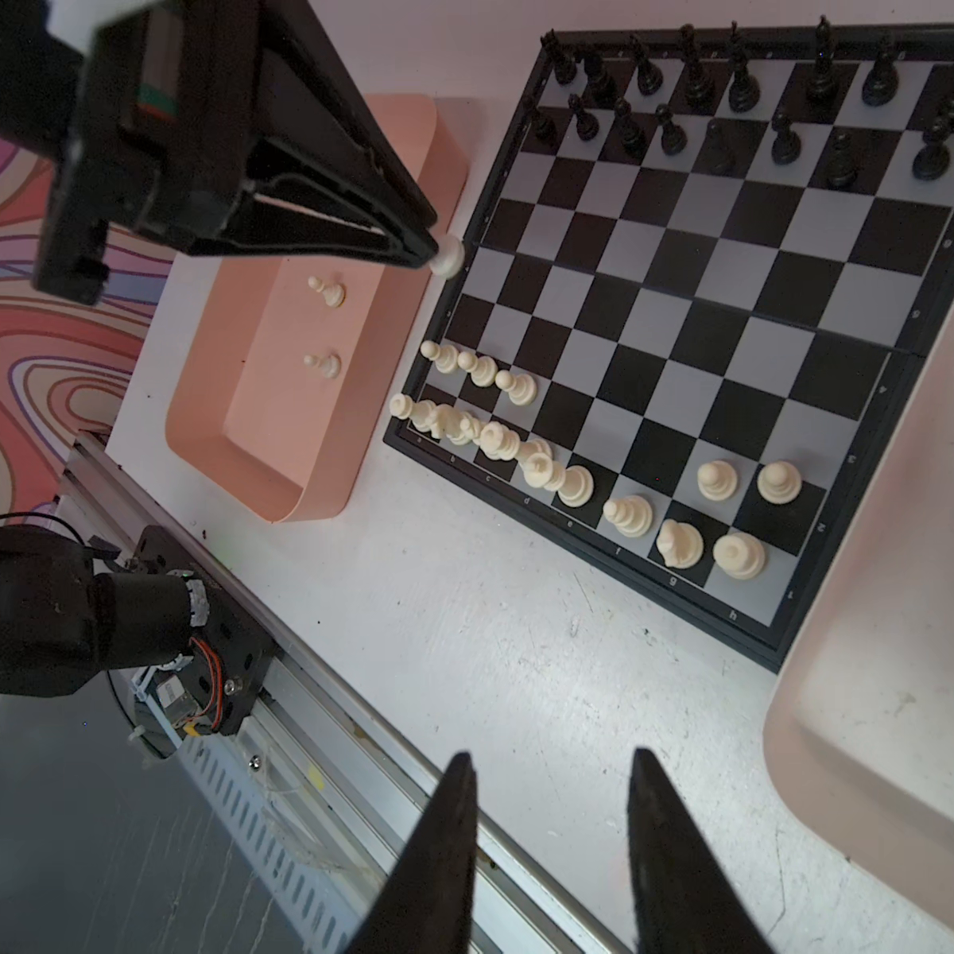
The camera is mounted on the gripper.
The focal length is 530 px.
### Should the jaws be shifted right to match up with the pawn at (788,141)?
Yes

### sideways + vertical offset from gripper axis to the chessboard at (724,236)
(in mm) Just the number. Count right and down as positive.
(85, -68)

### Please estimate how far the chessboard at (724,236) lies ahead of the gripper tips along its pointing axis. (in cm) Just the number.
20.2

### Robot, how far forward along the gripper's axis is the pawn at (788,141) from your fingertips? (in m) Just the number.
0.204

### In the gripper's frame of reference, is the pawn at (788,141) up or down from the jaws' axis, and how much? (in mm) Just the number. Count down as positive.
-104

